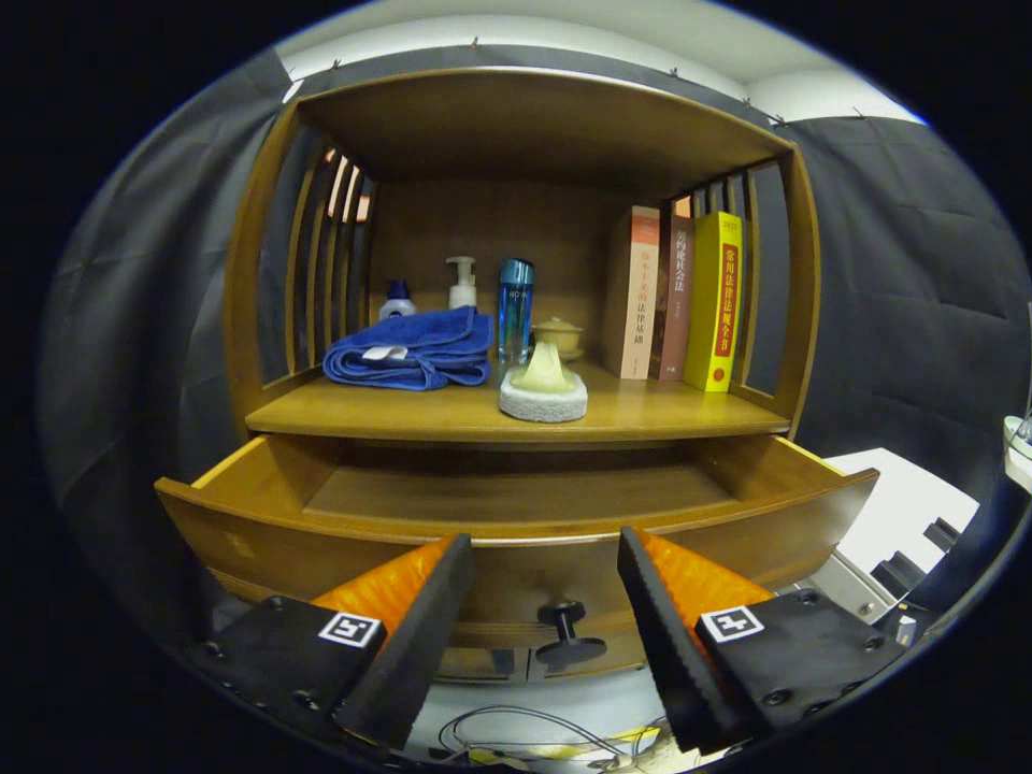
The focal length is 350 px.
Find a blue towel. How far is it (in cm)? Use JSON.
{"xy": [444, 337], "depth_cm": 38.1}
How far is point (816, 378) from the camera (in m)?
0.909
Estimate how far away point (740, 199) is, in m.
0.371
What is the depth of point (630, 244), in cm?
42.5
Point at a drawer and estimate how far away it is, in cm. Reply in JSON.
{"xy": [310, 506], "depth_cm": 30.7}
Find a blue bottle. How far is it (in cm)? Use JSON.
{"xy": [515, 270], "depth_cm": 50.4}
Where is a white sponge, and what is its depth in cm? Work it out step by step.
Location: (540, 406)
Edge pixels: (500, 396), (586, 396)
Size in the image = 586 - 500 = 86 px
True size ~ 7.1 cm
Depth = focal length * true size / size in the image = 350 * 7.1 / 86 = 28.9 cm
